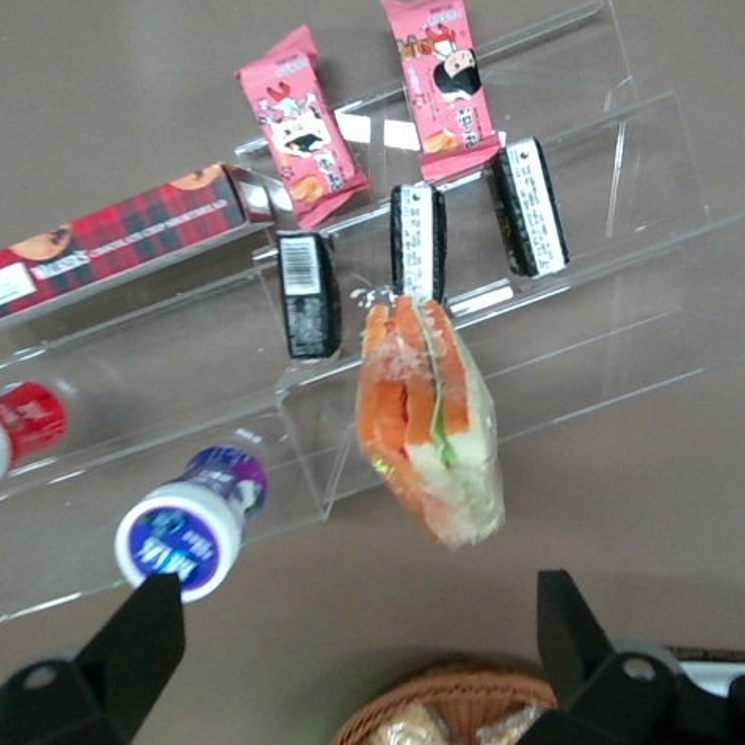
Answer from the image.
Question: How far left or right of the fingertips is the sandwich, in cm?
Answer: 2.0 centimetres right

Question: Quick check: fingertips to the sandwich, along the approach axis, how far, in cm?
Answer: 10.1 centimetres

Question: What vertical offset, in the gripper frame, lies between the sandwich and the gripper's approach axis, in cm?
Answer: 1.7 centimetres up

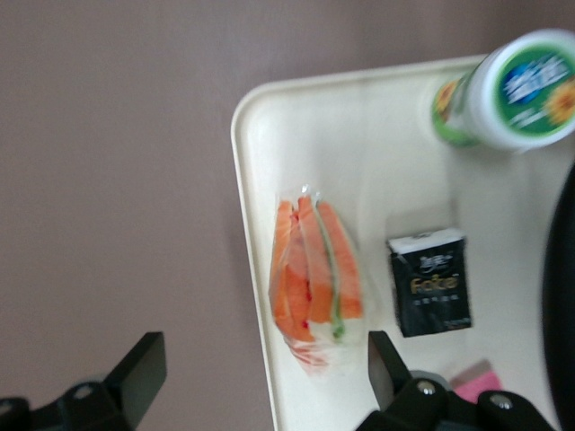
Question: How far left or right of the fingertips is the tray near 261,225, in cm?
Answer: 1.4 centimetres left

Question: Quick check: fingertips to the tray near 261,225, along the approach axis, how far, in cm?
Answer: 12.2 centimetres

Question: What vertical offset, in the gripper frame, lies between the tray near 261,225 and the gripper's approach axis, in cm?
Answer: 3.0 centimetres up

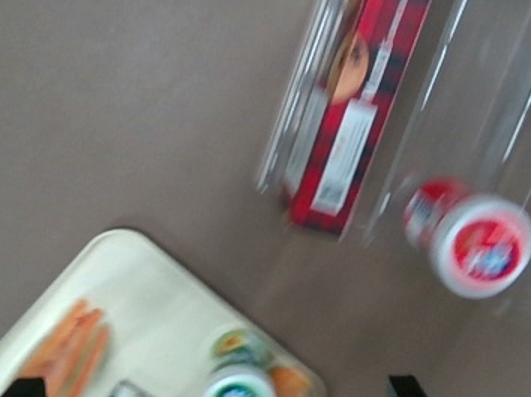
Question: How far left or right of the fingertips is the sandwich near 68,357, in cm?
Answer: 16.3 centimetres left

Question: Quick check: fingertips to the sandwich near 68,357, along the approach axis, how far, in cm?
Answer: 34.5 centimetres

